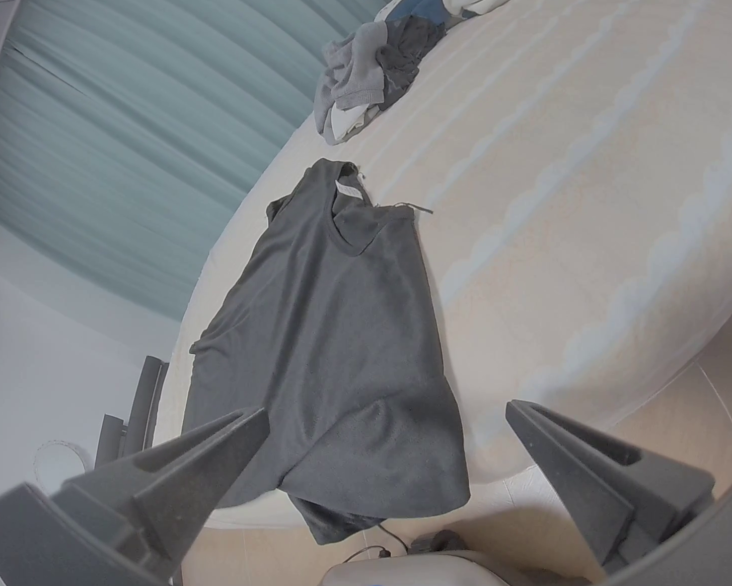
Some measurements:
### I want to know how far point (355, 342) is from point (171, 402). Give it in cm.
81.5 centimeters

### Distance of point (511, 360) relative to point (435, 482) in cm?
7.3 centimeters

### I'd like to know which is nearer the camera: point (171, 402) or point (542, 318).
point (542, 318)

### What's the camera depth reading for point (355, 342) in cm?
19.5 centimeters

